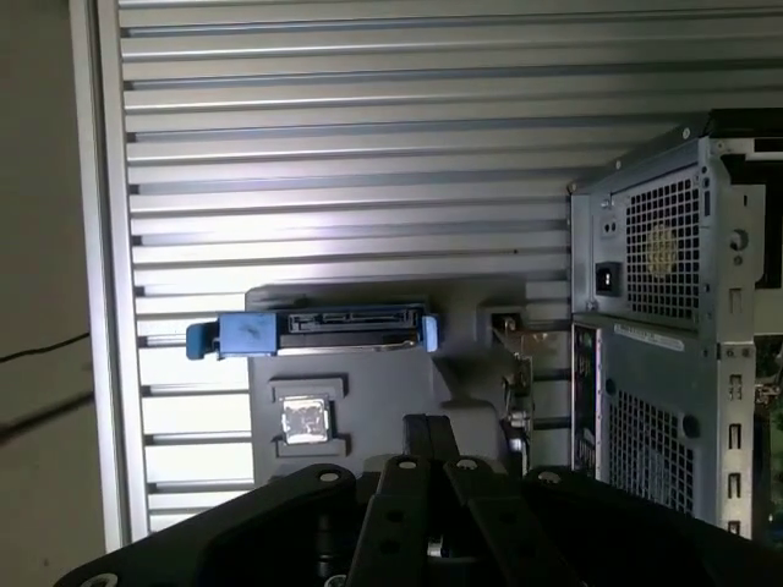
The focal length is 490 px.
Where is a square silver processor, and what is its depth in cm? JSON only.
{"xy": [306, 415], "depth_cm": 36.3}
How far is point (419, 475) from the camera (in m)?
0.11
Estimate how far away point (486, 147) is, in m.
0.37
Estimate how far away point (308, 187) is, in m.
0.37
